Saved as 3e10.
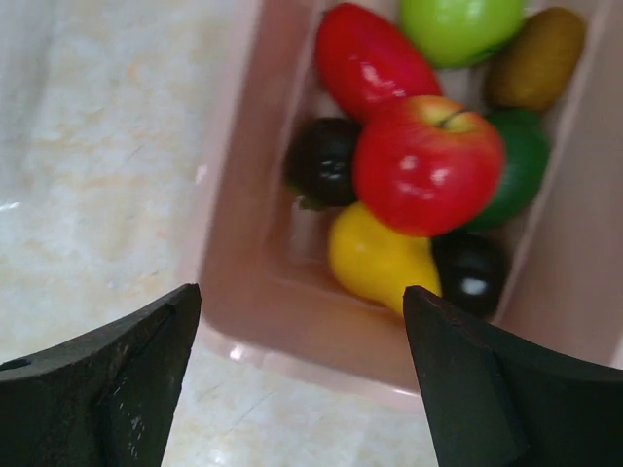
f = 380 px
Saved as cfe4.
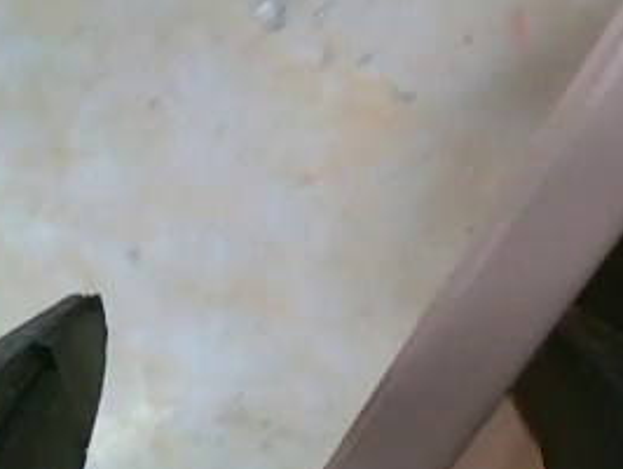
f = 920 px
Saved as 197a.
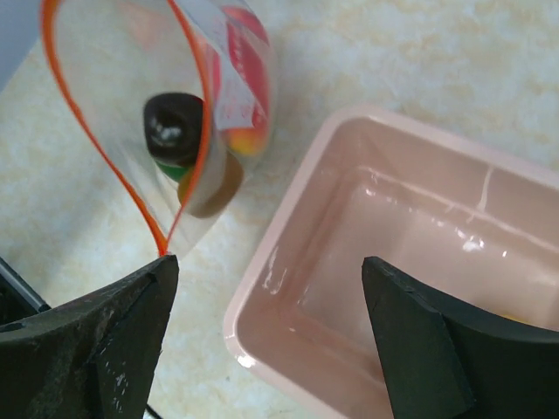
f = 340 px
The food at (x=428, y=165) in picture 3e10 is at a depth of 19 cm.
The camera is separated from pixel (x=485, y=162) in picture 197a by 23 cm.
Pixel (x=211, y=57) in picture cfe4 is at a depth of 26 cm.
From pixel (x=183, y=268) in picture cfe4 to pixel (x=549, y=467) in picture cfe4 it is 18 cm.
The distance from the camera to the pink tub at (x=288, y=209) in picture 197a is 26 cm.
